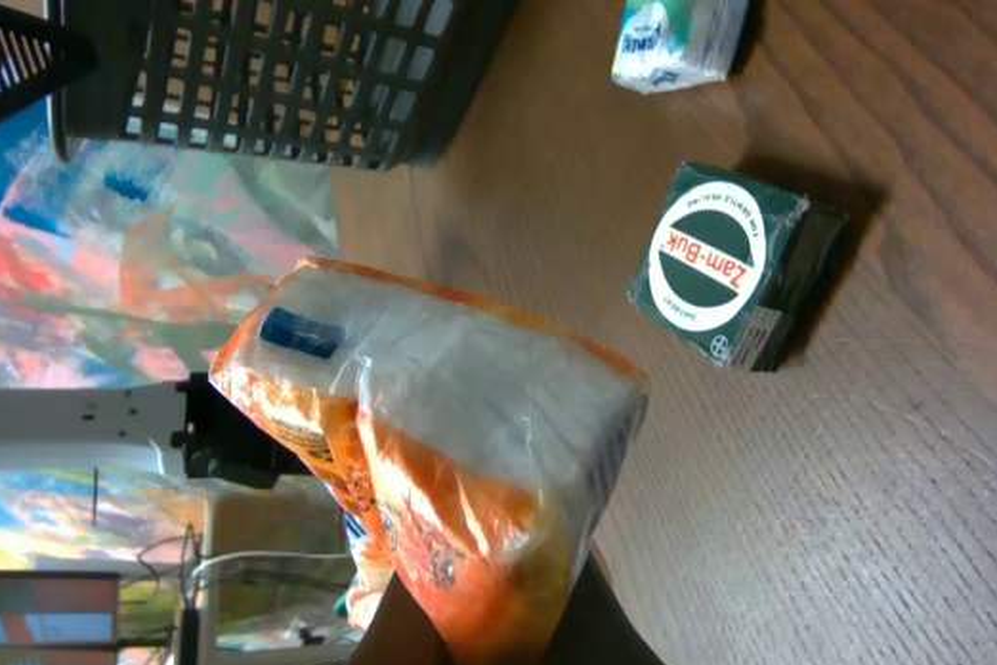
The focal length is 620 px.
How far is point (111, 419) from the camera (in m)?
0.469
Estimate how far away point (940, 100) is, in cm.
18.9
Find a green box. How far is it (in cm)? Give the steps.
Position in the image: (747, 247)
Opposite edges: (703, 351), (770, 186)
Apparent size = sqrt((770 - 703)^2 + (351 - 186)^2) = 178 px
Real size: about 6.1 cm
Distance = focal length * real size / apparent size = 620 * 6.1 / 178 = 21.2 cm
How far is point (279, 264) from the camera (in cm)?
112.6
